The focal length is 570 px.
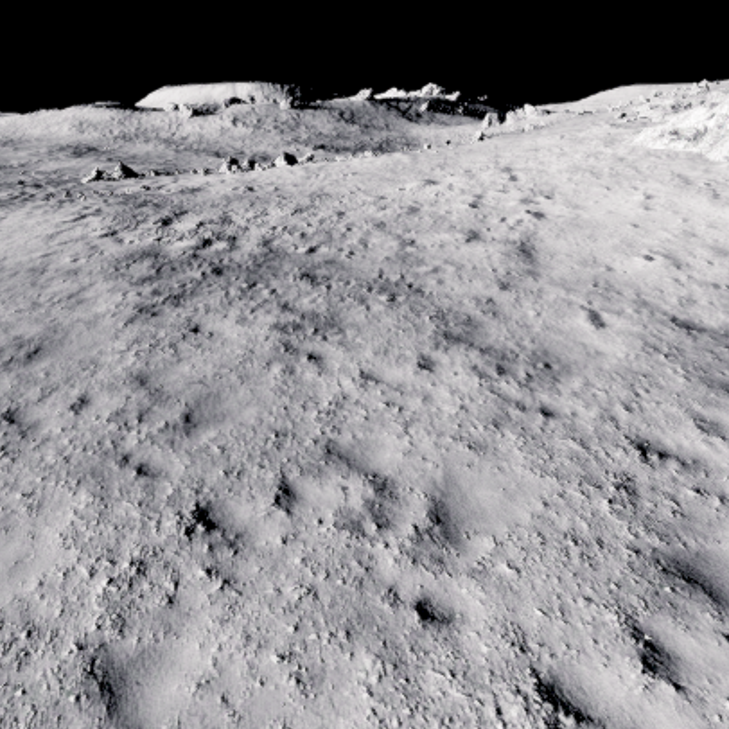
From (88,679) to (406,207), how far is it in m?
19.9

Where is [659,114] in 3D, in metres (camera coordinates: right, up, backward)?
(12.14, 10.27, -27.75)

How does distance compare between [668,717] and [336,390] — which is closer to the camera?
[668,717]

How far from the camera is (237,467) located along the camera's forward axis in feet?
24.7

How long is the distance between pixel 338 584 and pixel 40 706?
302cm

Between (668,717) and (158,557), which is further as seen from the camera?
(158,557)

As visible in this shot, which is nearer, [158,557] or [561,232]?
[158,557]

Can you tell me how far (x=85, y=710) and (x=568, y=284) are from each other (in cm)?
1223

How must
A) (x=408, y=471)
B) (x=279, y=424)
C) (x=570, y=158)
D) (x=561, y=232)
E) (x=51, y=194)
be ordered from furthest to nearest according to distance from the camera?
(x=51, y=194), (x=570, y=158), (x=561, y=232), (x=279, y=424), (x=408, y=471)

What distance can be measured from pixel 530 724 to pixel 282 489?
377cm

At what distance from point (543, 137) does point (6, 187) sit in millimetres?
40993

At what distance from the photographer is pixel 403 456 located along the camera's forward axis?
7882mm

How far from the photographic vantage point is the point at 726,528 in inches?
267

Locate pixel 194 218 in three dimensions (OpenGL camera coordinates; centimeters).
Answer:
(-689, 575, -2313)

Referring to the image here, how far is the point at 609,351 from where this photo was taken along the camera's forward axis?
415 inches

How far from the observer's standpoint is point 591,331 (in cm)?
1128

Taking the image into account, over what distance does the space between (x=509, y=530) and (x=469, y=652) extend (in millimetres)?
1748

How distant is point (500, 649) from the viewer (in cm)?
527

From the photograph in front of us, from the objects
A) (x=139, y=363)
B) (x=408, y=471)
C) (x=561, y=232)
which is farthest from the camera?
(x=561, y=232)

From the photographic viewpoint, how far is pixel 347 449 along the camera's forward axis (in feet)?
26.4

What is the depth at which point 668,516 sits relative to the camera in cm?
695

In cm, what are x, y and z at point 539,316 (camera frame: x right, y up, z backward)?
(331, 84, -1197)

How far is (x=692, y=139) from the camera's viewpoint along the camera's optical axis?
23.0 metres
